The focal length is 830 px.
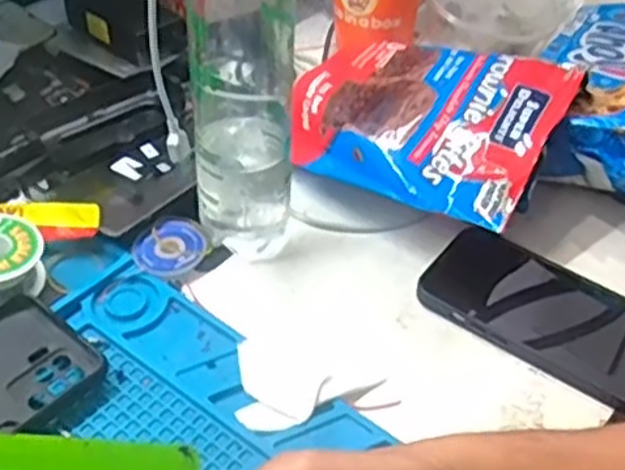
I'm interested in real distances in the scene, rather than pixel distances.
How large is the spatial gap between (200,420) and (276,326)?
0.262ft

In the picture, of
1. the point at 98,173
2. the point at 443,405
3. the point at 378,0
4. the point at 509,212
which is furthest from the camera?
the point at 378,0

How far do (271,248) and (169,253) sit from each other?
66 mm

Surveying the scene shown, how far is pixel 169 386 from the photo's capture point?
0.461 meters

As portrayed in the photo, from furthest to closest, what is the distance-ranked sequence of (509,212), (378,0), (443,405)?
(378,0) > (509,212) > (443,405)

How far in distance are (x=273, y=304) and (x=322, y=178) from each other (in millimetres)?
103

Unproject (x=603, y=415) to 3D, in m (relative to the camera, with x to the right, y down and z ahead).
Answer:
(0.162, 0.100, 0.460)

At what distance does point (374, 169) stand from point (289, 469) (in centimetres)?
30.0

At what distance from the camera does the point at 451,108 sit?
1.807 feet

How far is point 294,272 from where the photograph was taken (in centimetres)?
54.0

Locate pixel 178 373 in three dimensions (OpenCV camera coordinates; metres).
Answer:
(-0.074, 0.077, 0.466)

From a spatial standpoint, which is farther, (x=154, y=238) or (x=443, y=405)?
(x=154, y=238)

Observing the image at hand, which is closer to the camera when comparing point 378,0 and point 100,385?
point 100,385

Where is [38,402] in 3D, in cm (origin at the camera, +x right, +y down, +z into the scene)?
(-14.5, 8.9, 44.9)

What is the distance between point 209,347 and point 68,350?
0.255 ft

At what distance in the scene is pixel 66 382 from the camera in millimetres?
458

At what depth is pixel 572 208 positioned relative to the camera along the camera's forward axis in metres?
0.586

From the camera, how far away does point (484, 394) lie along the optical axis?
46.6cm

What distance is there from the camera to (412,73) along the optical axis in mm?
587

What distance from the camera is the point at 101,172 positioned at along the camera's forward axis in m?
0.567

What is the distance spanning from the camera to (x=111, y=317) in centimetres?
49.7

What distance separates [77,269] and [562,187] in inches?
13.35

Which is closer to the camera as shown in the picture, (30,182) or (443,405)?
(443,405)
